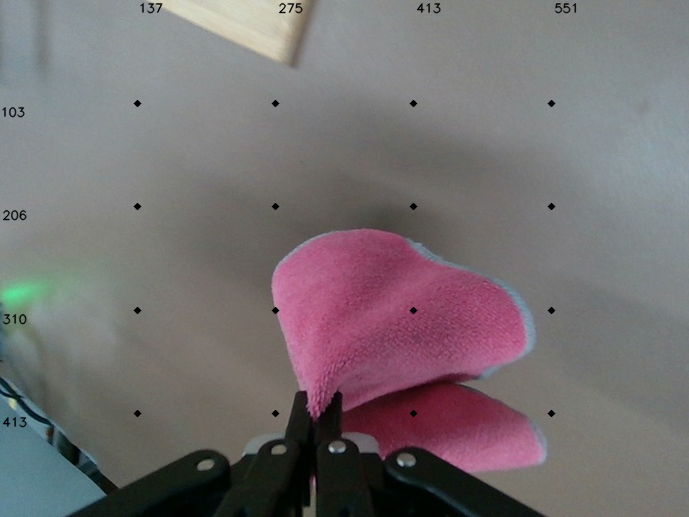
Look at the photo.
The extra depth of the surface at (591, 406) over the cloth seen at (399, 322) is 23 cm.
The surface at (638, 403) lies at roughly 37 cm from the camera.
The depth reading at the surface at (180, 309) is 61 cm.
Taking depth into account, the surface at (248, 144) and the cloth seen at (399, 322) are 39 cm apart.
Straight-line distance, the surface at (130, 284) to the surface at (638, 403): 67 cm.
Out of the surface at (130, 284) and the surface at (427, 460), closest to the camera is the surface at (427, 460).
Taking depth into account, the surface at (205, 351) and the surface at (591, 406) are 49 cm apart.
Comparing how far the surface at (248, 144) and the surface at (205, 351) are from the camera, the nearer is the surface at (248, 144).
